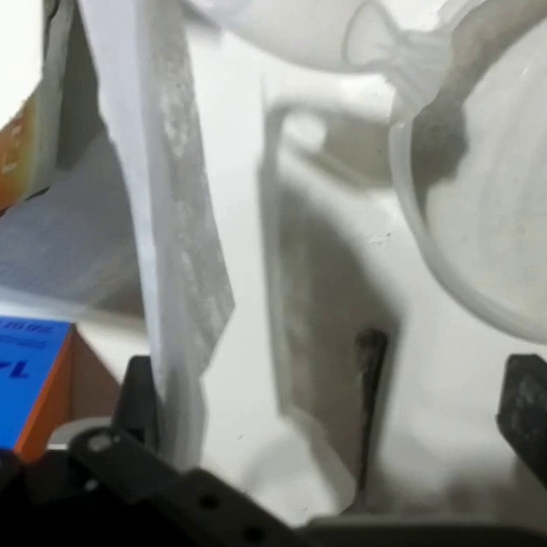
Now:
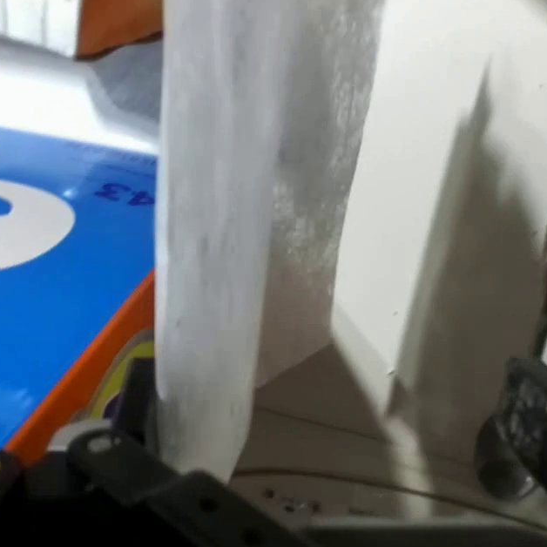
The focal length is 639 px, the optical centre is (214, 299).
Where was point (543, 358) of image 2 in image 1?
[369, 458]
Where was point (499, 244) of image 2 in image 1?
[319, 364]
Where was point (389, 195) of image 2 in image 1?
[222, 332]
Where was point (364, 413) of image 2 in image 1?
hidden
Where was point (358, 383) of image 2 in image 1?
hidden
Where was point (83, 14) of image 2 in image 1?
out of view
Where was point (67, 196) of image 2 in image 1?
out of view
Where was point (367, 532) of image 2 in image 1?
on the gripper
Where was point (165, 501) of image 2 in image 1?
on the gripper
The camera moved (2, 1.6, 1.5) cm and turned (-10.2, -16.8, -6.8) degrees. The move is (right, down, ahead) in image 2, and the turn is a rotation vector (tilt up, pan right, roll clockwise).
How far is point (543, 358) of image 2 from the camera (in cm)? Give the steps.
In image 1: (369, 458)
Lens distortion: small
With the camera's turn undone = (369, 458) rotated by (10.2, 16.8, 6.8) degrees = (564, 383)
Parallax in y = 383 - 358 = 25 px
Pixels from centre = 383 - 299 = 84 px
Depth = (focal length * move down - pixels from centre * move ahead) / parallax = (639 * 1.6 - 84 * 1.5) / 25 = (1022.4 - 126) / 25 = 896.4 / 25 = 35.9 cm
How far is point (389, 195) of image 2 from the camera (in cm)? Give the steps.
In image 1: (222, 332)
Lens distortion: small
With the camera's turn undone = (222, 332) rotated by (10.2, 16.8, 6.8) degrees = (419, 228)
Parallax in y = 228 - 195 = 33 px
Pixels from centre = 228 - 299 = -71 px
Depth = (focal length * move down - pixels from centre * move ahead) / parallax = (639 * 1.6 - (-71) * 1.5) / 33 = (1022.4 - (-106.5)) / 33 = 1128.9 / 33 = 34.2 cm
